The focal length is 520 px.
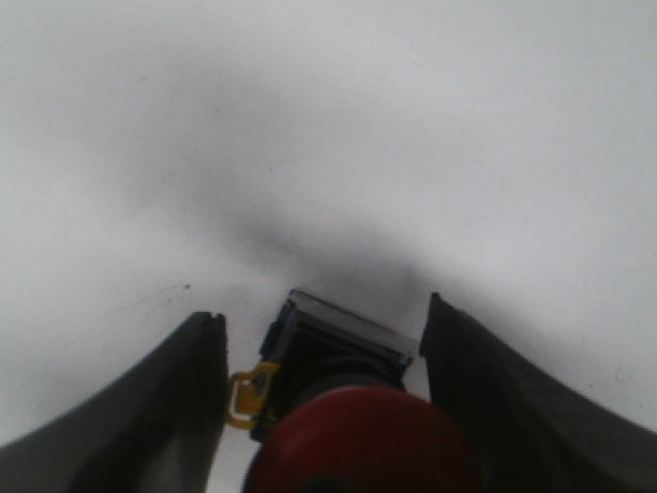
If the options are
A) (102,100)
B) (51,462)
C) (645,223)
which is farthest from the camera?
(645,223)

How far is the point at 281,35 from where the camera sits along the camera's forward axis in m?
0.147

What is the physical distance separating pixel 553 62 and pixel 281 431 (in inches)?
5.22

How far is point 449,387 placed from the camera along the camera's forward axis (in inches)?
4.50

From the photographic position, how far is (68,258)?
0.148m

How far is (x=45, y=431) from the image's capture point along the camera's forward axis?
0.072 m

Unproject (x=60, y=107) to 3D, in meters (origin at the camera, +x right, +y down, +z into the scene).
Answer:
(-0.073, -0.038, 0.144)

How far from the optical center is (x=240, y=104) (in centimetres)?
14.8

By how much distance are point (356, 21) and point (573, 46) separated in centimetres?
6.5

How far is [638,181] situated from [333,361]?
11.3cm

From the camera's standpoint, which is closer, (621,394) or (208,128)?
(208,128)

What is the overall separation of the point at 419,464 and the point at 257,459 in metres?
0.025

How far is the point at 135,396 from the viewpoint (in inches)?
3.25

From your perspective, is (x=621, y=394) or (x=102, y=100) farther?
(x=621, y=394)

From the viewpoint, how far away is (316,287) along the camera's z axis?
0.156 m

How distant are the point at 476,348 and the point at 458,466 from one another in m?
0.024

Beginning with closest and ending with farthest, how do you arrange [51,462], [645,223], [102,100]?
[51,462] → [102,100] → [645,223]

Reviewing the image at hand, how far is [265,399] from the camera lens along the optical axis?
12.5cm

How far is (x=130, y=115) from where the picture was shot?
14.6 centimetres

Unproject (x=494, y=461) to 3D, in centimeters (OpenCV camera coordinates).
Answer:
(2.7, 3.5, 8.8)

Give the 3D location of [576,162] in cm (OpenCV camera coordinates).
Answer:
(7.5, -2.6, 16.0)

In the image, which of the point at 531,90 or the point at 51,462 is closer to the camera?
the point at 51,462
